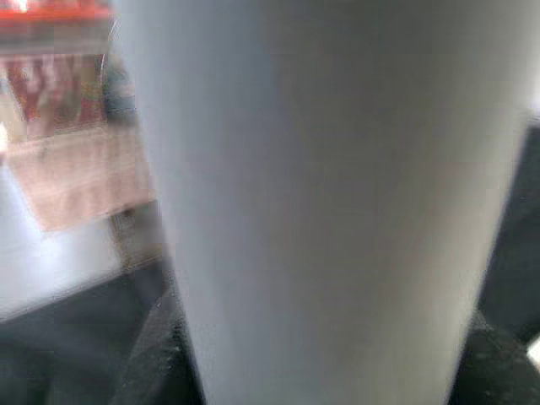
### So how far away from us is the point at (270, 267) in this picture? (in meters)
0.050

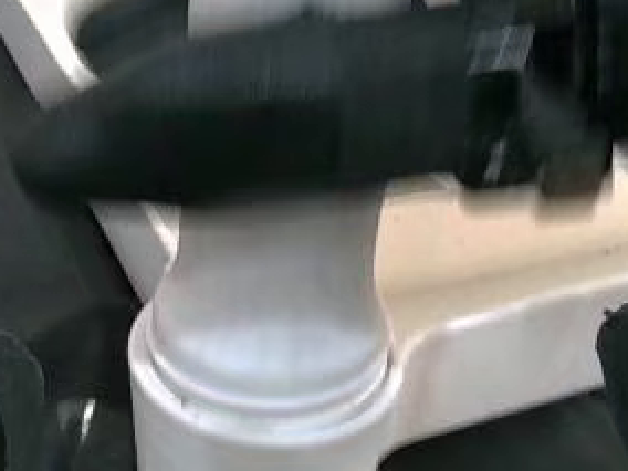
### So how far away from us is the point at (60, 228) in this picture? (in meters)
0.264

